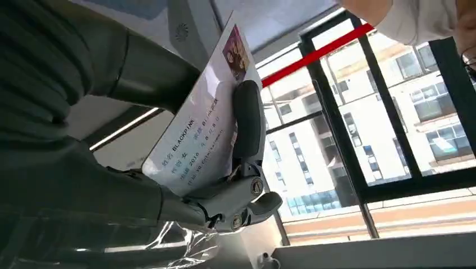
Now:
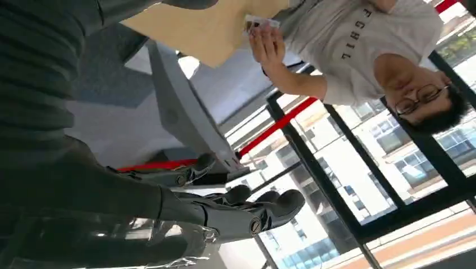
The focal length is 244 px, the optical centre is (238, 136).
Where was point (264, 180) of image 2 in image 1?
[282, 122]
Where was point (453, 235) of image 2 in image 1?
[463, 215]
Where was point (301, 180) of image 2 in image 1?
[321, 132]
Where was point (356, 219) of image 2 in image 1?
[365, 180]
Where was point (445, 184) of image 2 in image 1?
[474, 165]
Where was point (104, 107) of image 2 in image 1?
[117, 14]
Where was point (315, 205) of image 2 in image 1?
[329, 158]
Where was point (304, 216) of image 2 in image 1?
[316, 165]
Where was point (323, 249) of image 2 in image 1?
[326, 199]
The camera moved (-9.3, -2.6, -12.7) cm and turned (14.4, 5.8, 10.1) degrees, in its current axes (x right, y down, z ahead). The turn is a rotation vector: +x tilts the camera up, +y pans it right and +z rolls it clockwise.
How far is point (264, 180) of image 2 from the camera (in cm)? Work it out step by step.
Match in image 1: (282, 122)
Lens distortion: small
Corrected for the turn = (282, 122) rotated by (-14.4, -5.8, -10.1) degrees = (260, 178)
Shift in x = 260 - 264 = -4 px, too small to triangulate
Depth by eye ~ 392.7 cm
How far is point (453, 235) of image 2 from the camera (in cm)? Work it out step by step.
Match in image 1: (463, 215)
Lens distortion: small
Corrected for the turn = (463, 215) rotated by (-14.4, -5.8, -10.1) degrees = (454, 238)
Shift in y = 238 - 235 = 3 px, too small to triangulate
Depth by eye ~ 297.6 cm
